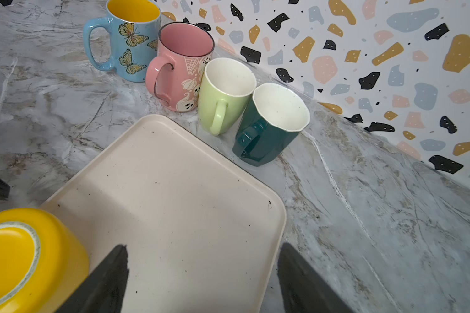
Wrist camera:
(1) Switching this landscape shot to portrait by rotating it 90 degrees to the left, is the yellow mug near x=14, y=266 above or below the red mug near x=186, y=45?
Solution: Below.
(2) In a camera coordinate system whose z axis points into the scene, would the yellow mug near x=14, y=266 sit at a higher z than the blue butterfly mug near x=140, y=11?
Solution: No.
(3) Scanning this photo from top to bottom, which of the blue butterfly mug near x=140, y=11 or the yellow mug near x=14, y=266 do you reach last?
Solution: The yellow mug.
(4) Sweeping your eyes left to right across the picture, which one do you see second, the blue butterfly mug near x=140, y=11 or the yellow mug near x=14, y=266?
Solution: The blue butterfly mug.
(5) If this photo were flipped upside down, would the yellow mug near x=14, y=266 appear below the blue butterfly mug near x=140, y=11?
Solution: No.
